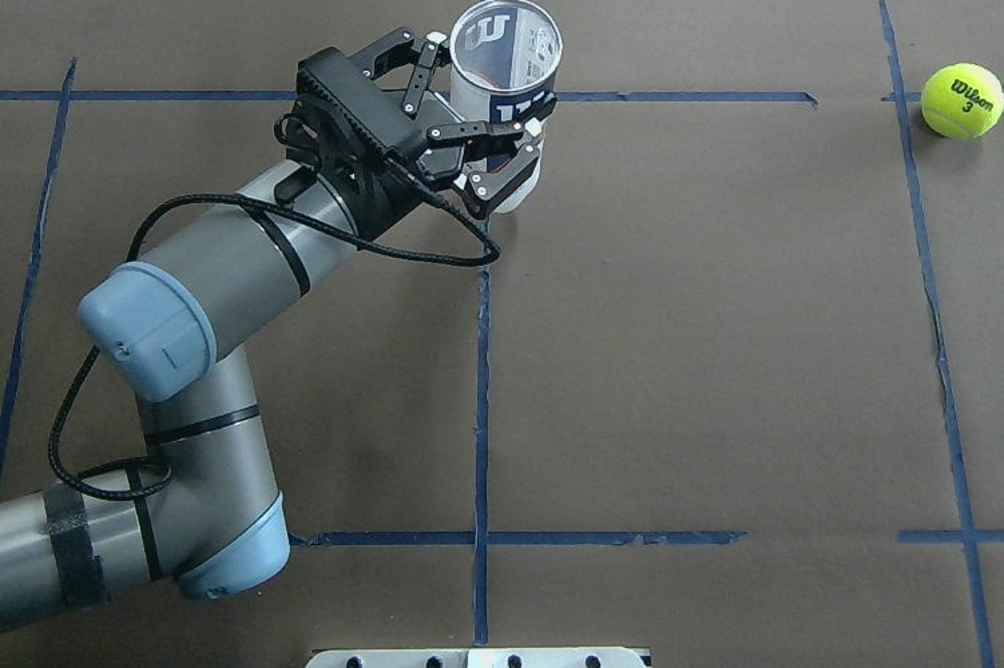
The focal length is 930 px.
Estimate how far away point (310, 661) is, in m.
0.712
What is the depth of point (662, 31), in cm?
92.8
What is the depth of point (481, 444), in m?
0.783
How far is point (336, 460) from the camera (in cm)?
77.6
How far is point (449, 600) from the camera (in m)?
0.737
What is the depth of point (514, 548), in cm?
75.5
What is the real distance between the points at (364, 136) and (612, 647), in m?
0.457
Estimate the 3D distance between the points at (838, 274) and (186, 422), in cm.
56.1
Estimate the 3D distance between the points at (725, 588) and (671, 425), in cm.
13.2
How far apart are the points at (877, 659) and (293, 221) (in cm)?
56.9
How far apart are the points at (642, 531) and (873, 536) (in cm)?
18.9
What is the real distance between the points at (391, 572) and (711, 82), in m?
0.528
